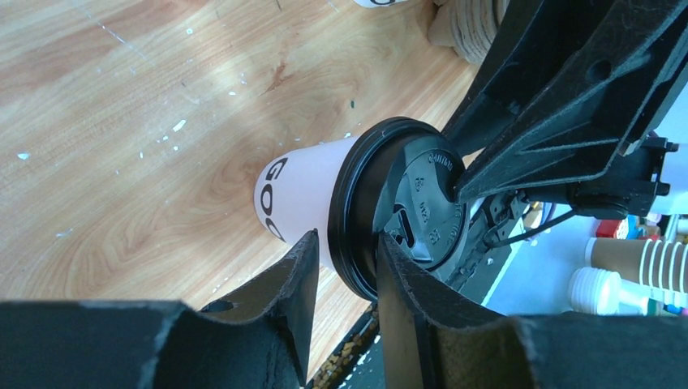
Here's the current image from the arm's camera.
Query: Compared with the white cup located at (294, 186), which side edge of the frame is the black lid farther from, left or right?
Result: left
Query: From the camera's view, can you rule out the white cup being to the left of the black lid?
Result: no
